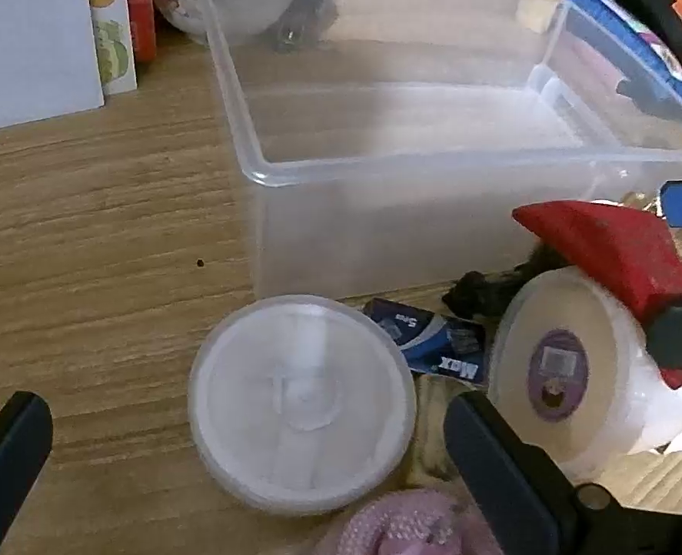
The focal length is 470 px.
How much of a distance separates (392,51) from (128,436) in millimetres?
252

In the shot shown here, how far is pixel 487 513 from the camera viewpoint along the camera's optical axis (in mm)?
88

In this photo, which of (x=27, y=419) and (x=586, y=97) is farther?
(x=586, y=97)

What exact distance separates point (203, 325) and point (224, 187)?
0.235ft

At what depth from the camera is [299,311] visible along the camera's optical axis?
0.141 metres

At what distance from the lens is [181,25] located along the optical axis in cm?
25.4

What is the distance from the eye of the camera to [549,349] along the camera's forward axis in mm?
137

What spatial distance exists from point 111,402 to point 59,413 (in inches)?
0.75

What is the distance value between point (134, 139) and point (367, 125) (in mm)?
125

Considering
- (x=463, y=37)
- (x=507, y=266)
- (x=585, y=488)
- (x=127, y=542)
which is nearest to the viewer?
(x=585, y=488)

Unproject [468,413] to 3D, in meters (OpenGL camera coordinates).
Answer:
(0.029, -0.030, -0.101)

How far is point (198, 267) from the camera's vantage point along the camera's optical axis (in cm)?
17.9

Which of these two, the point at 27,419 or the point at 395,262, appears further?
the point at 395,262

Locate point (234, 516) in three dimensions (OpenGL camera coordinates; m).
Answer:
(-0.030, -0.074, -0.130)

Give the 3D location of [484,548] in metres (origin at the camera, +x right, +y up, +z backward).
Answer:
(0.041, -0.071, -0.107)

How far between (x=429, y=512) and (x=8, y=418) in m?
0.103

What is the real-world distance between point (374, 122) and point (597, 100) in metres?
0.161

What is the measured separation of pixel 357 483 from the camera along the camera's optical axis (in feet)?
0.383

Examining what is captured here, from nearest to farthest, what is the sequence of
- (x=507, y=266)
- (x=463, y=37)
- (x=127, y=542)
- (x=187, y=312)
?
(x=127, y=542)
(x=187, y=312)
(x=507, y=266)
(x=463, y=37)

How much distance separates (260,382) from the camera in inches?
4.98

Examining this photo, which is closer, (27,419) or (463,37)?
(27,419)

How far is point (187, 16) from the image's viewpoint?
0.792 feet

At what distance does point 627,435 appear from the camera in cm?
10.7
